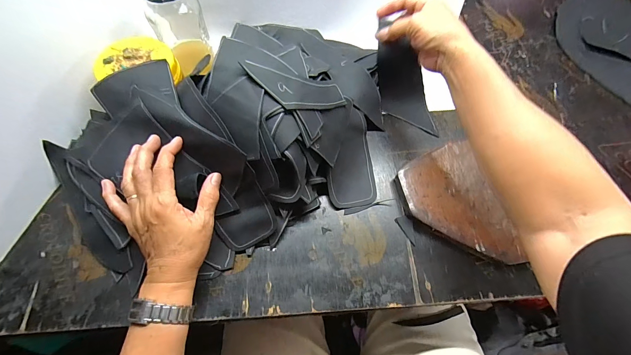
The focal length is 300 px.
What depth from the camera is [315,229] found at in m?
0.39

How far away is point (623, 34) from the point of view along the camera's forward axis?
55.8cm

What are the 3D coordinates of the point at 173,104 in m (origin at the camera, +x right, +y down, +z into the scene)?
(-0.162, -0.083, 0.340)

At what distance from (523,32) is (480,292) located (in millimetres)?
502

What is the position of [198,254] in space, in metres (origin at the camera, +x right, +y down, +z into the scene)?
(-0.126, 0.083, 0.320)

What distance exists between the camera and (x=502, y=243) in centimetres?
36.8

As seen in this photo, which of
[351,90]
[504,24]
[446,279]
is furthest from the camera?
[504,24]

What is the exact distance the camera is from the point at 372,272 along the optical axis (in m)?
0.37

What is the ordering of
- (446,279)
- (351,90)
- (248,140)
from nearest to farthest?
(248,140)
(446,279)
(351,90)

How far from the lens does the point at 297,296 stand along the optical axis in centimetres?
35.0

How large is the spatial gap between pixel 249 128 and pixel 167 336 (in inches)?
8.66

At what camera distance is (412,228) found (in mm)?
391

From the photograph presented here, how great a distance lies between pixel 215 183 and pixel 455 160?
12.80 inches

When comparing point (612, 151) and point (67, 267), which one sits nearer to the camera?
point (67, 267)

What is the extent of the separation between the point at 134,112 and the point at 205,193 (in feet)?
0.42

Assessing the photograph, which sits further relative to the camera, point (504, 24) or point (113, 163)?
point (504, 24)

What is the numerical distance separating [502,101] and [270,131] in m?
0.24

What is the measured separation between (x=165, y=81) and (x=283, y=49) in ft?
0.47

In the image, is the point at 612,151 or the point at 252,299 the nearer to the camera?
the point at 252,299

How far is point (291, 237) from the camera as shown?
0.38 meters

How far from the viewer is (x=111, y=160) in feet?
1.12

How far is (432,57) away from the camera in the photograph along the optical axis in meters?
0.36

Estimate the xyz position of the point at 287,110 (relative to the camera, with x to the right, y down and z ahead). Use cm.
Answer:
(-3.1, -7.4, 32.9)
